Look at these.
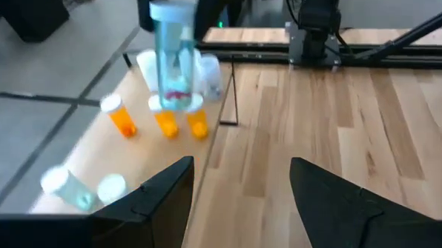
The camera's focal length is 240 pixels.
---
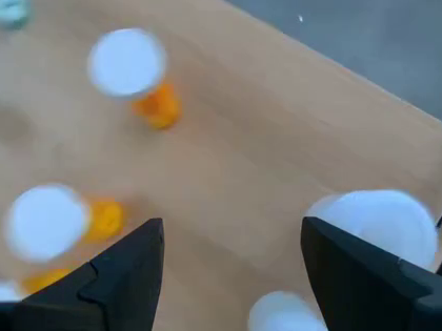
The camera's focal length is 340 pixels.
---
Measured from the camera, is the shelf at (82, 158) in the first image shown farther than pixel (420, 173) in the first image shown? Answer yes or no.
no

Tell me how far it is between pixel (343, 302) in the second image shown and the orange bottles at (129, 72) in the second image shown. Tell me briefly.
approx 10.0 cm

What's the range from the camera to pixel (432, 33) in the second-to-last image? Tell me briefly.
About 62.6 cm from the camera.

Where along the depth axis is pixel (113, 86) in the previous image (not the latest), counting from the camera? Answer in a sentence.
It's 204.5 cm away.

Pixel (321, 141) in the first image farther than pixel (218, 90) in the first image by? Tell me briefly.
About 9.4 cm further away.

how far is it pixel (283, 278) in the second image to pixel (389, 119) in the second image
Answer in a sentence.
I'd say 9.9 cm.

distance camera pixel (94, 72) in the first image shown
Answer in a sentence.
That's 222.8 cm.

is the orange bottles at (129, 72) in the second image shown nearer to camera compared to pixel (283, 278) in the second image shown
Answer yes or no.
yes

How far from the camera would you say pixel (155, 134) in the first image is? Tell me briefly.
Roughly 34.2 cm from the viewpoint.

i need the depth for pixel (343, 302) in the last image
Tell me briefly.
Depth: 8.2 cm.

